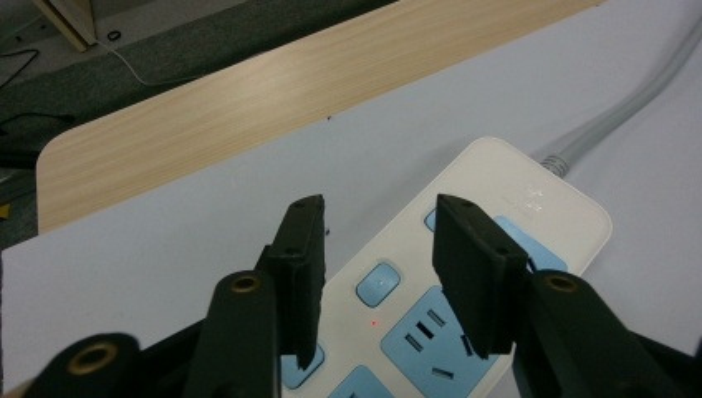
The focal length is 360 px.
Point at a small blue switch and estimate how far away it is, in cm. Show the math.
Pixel: (378, 284)
Opposite edges: (362, 301), (393, 267)
Apparent span = sqrt((393 - 362)^2 + (301 - 267)^2) = 46 px
True span ≈ 1.9 cm
Depth = focal length * true span / apparent span = 360 * 1.9 / 46 = 14.9 cm
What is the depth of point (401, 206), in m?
0.193
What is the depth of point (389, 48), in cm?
27.6
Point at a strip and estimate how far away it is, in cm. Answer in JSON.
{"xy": [530, 206], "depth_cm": 15.5}
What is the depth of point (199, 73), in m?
1.260
